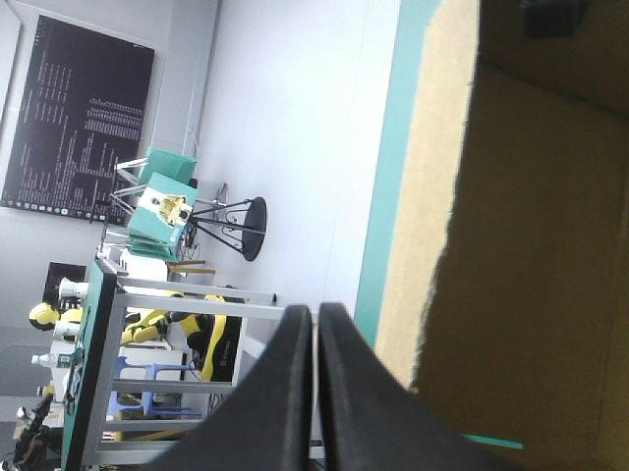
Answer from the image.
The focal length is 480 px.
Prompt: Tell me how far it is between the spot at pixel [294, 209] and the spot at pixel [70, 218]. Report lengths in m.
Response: 3.47 m.

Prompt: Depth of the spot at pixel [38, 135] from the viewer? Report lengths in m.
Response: 5.51 m.

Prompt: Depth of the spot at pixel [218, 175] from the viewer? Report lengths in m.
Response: 5.11 m.

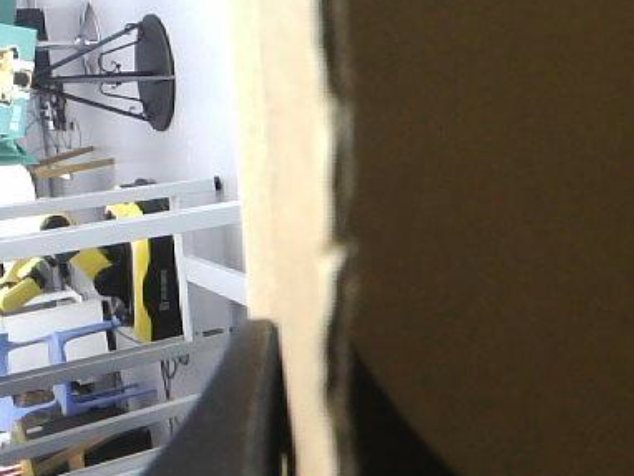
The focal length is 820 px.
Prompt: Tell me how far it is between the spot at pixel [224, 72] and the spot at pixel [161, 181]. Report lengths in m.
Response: 0.98 m.

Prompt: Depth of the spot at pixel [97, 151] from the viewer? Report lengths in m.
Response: 4.75 m.

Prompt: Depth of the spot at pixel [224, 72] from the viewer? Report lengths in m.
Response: 3.03 m.

